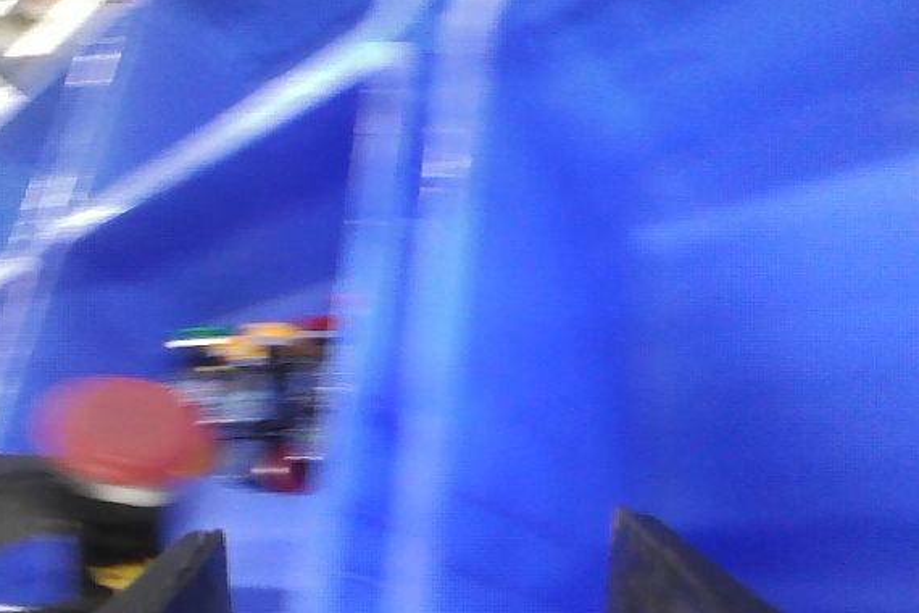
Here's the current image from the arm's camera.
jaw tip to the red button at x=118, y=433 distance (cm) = 10.7
